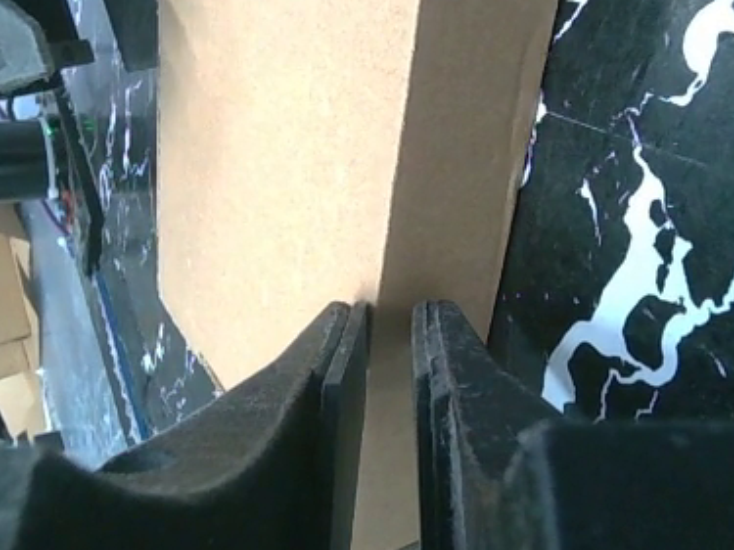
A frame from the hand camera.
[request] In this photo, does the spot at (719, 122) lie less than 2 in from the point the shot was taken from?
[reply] nope
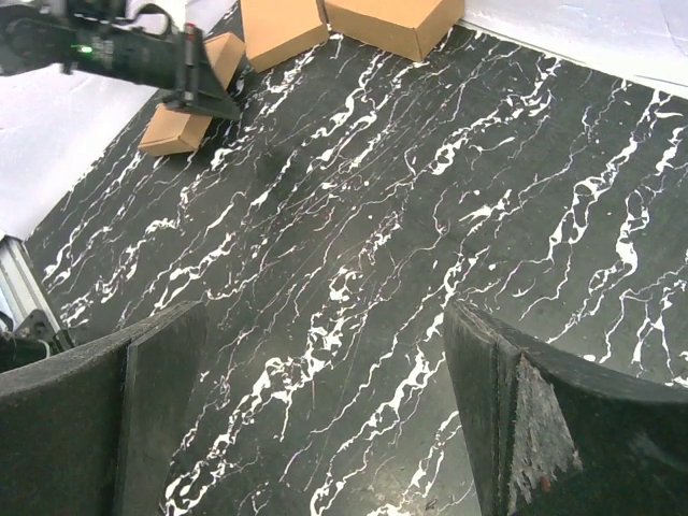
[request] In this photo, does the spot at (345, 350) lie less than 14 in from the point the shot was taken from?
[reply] nope
